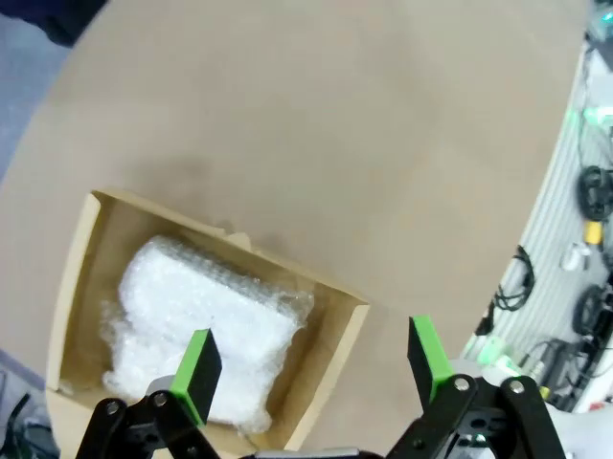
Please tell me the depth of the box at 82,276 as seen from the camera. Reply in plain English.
It's 23.9 cm away.

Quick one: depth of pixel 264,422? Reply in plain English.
Estimated at 31.3 cm.

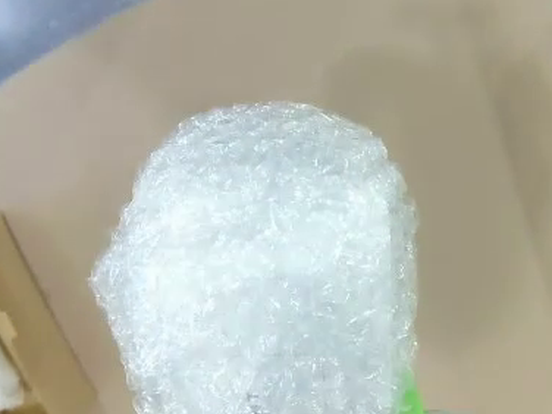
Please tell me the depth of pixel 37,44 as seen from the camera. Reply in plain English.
It's 150.6 cm away.

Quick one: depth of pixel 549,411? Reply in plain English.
Estimated at 46.3 cm.

